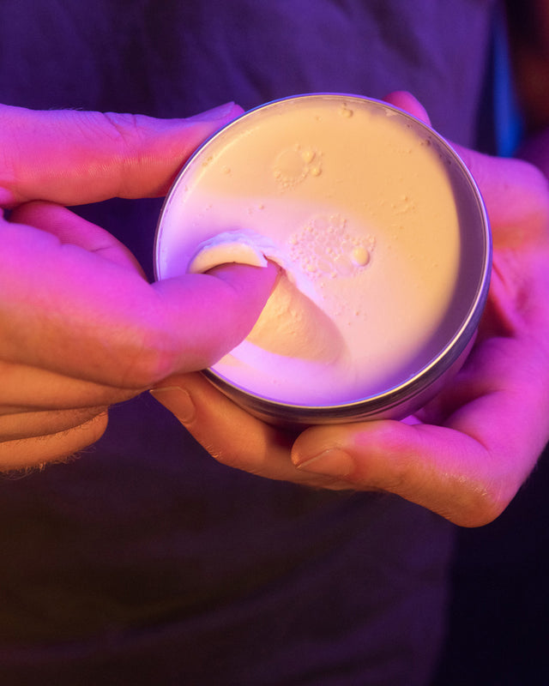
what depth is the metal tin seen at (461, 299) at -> 197 millimeters
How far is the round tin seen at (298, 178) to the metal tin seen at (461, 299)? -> 52 millimeters
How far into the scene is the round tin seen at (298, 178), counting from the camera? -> 212 millimeters
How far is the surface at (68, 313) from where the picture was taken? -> 165 millimeters
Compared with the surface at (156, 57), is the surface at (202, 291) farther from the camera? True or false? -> False
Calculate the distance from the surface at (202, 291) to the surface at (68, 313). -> 29 millimeters
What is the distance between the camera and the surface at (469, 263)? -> 199 millimeters
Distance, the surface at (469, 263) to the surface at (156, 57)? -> 138 millimeters
